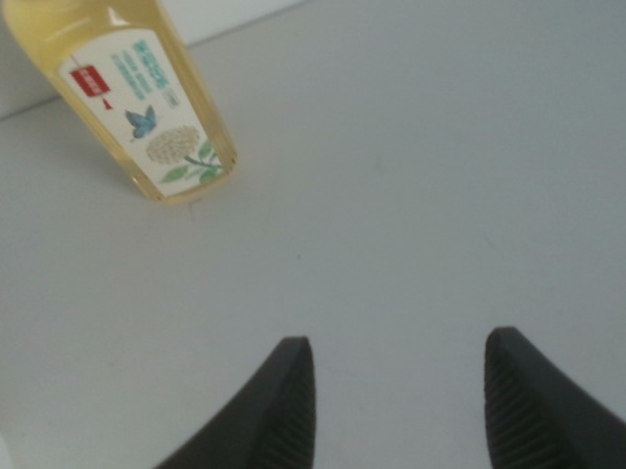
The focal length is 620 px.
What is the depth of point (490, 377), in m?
0.11
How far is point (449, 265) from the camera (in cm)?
35.0
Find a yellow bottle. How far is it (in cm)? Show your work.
Pixel: (121, 88)
Edges: (70, 106), (175, 36)
Apparent span = √((175 - 70)² + (106 - 36)²) = 126 px
Actual span ≈ 6.2 cm
Distance from the camera = focal length · actual span / apparent span = 620 · 6.2 / 126 = 30.5 cm
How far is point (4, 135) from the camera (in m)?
0.42
